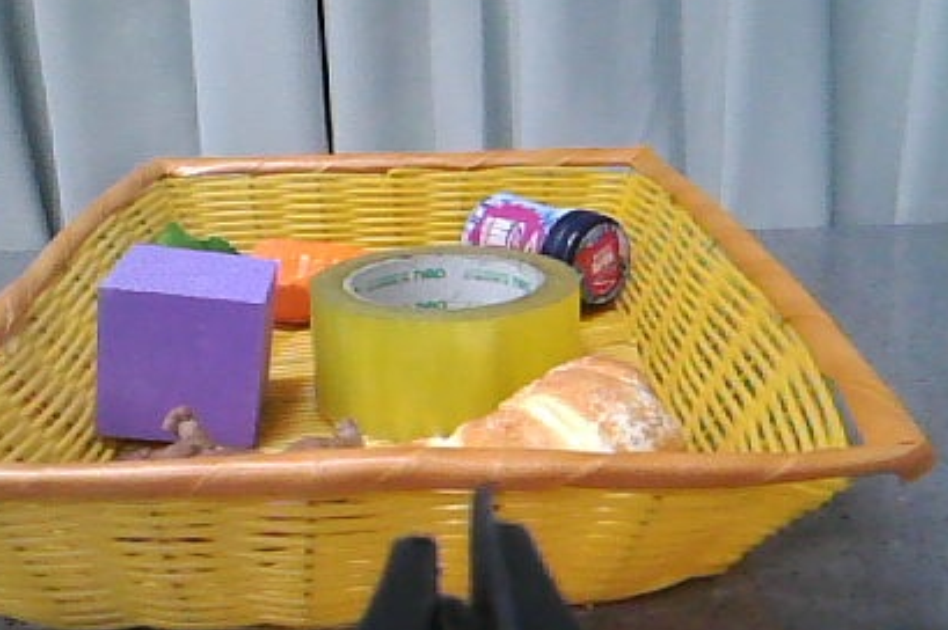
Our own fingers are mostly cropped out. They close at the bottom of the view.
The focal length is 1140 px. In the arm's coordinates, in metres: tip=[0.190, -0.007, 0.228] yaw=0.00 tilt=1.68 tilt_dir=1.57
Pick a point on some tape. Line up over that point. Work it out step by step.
Tape: at (443, 334)
Spot straight below the gripper: below the picture
Error right in the picture ≈ -0.010 m
Error up in the picture ≈ 0.291 m
Picture right, in the arm's axes = (cos(yaw), sin(yaw)) = (cos(0.00), sin(0.00)) = (1.000, 0.000)
Picture up, in the arm's axes = (-sin(yaw), cos(yaw)) = (0.000, 1.000)
Move = error right · picture right + error up · picture up = -0.010 · (1.000, 0.000) + 0.291 · (0.000, 1.000) = (-0.010, 0.291) m
New position = tip + move = (0.190, -0.007) + (-0.010, 0.291) = (0.180, 0.284) m
Length of the move = √((-0.010)² + 0.291²) = 0.291 m
Lined up to begin with (within 0.02 m)? 0.291 ≥ 0.02, so no
